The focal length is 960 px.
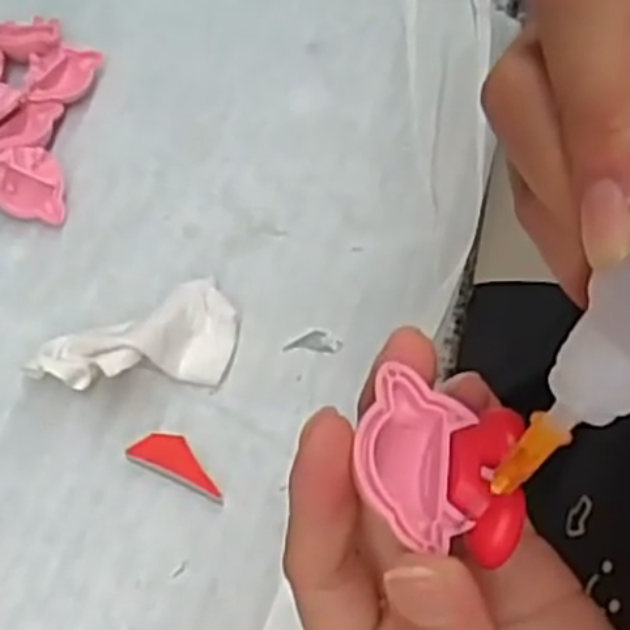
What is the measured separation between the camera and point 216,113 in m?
0.43

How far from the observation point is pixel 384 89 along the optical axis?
17.15 inches

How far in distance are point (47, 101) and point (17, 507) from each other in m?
0.17

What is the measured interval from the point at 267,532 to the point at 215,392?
0.06 meters

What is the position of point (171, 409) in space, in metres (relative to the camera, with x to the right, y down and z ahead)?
(-0.055, 0.036, 0.370)

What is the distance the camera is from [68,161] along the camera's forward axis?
16.21 inches

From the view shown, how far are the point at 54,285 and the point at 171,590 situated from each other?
0.13 m

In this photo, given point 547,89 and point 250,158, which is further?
point 250,158

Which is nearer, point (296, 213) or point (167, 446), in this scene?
point (167, 446)

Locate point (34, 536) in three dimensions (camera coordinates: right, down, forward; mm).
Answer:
(-101, 80, 348)

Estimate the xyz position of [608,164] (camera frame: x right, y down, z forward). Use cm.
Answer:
(4.4, -2.2, 14.0)

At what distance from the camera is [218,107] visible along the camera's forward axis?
0.43 metres

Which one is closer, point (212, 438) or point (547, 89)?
point (547, 89)

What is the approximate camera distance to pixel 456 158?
1.381 feet

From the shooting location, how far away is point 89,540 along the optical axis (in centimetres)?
34.8

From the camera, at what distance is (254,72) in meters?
0.44

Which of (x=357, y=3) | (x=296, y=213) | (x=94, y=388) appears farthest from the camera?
(x=357, y=3)

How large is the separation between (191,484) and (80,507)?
0.135 feet

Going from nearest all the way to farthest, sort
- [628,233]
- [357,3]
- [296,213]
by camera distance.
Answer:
[628,233] < [296,213] < [357,3]

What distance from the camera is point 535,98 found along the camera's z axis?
0.15 m

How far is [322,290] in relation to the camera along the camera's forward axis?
0.39 meters

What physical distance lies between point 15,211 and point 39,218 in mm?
11

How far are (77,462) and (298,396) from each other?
8.6cm
